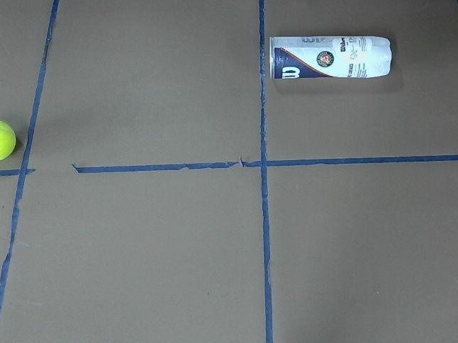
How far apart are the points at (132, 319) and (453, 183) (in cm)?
55.2
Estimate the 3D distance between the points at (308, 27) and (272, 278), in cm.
46.3
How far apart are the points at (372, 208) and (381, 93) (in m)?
0.213
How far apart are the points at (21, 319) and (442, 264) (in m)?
0.644
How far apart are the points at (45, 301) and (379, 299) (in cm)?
50.2
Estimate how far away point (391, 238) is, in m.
0.791
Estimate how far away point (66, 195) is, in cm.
79.6
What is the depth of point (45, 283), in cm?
74.5
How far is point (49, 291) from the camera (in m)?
0.735
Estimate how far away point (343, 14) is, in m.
0.967
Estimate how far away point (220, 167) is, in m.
0.827
